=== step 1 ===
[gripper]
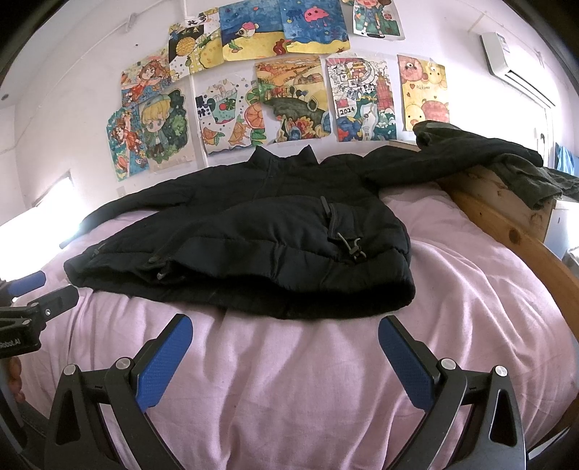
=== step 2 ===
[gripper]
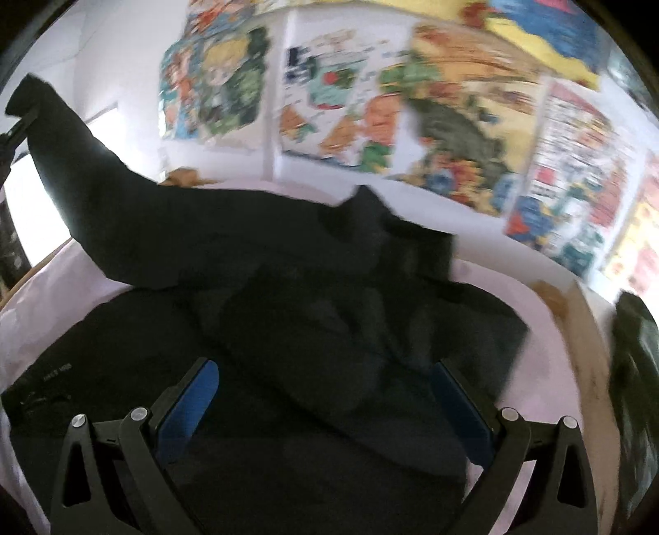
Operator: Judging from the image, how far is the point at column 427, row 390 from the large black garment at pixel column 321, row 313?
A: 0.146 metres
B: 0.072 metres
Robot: A
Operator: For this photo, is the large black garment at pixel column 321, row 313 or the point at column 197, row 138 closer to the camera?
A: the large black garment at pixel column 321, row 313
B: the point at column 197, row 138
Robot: A
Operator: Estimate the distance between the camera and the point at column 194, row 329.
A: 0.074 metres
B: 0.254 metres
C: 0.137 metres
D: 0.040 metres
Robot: B
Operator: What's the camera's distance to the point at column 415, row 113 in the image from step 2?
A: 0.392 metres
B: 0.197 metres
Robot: A
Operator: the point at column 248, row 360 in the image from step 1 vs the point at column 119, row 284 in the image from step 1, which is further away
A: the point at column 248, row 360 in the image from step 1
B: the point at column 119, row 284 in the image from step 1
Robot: B
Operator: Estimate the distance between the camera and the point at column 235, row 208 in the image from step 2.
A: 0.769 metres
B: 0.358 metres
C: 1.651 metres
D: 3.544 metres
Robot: B
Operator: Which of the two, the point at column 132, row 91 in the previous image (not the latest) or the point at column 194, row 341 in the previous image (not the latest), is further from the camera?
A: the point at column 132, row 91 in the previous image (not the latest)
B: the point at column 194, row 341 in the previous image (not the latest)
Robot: A
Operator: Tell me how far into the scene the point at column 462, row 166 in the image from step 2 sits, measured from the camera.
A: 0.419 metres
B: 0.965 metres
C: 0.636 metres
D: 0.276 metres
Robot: A
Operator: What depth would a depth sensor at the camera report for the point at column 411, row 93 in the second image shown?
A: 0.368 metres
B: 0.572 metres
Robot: A
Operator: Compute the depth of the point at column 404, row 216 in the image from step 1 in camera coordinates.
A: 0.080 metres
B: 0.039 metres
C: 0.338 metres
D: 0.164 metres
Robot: C
